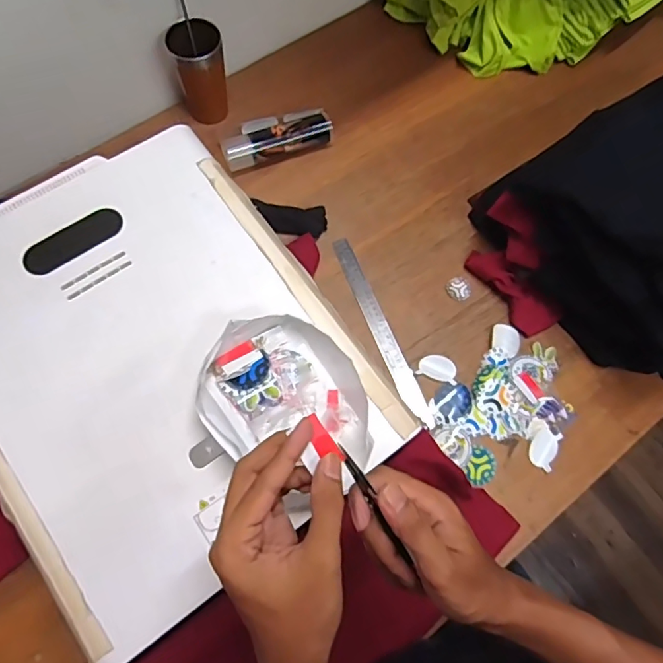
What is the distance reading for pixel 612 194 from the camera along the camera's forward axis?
614 millimetres

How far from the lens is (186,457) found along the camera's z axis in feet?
1.822

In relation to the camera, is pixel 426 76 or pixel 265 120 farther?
pixel 426 76

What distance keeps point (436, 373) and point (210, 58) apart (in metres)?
0.594

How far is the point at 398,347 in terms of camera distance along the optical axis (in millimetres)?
786

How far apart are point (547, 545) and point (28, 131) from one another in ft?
5.224

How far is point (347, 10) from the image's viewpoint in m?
0.996

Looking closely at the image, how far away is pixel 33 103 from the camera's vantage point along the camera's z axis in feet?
3.284

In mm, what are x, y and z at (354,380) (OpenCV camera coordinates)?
(24, 53, 559)

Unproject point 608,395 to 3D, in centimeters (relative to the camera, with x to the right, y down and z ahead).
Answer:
(41.3, 9.6, 77.7)

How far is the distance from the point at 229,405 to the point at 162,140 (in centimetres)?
36.3

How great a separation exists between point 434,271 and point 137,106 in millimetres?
694

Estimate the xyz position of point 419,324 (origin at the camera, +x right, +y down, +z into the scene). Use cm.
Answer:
(13.5, -1.1, 79.9)

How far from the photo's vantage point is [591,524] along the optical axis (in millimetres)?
1464

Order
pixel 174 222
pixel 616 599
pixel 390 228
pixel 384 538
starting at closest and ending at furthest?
pixel 384 538 < pixel 174 222 < pixel 390 228 < pixel 616 599

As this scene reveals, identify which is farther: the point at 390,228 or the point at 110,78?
the point at 110,78

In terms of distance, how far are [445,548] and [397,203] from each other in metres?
0.637

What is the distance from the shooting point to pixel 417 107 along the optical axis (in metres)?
0.937

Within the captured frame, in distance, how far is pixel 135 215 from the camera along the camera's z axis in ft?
2.106

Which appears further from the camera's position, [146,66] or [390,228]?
[146,66]

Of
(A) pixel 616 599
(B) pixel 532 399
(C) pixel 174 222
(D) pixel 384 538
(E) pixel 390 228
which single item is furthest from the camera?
(A) pixel 616 599

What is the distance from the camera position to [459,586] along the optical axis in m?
0.334

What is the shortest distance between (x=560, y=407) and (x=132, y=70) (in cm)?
96.7
